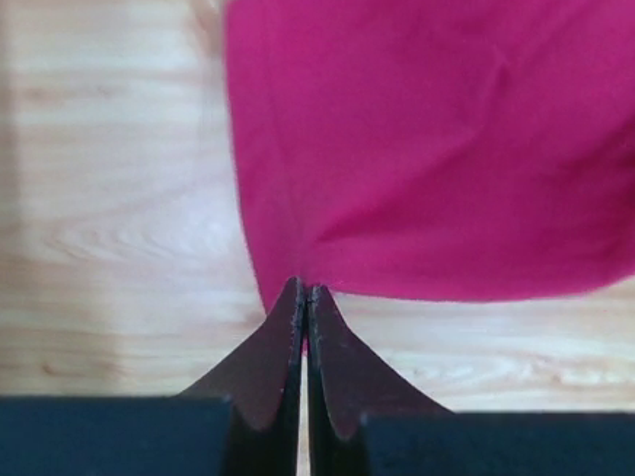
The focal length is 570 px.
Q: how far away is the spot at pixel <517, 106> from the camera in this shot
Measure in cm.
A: around 28.3 centimeters
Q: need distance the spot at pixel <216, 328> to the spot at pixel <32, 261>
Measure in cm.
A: around 11.4 centimeters
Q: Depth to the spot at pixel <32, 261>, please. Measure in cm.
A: around 32.8 centimeters
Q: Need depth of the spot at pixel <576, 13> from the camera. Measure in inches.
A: around 10.9 inches
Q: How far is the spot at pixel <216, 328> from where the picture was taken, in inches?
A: around 13.3 inches
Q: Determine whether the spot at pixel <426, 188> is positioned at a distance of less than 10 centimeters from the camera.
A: nope
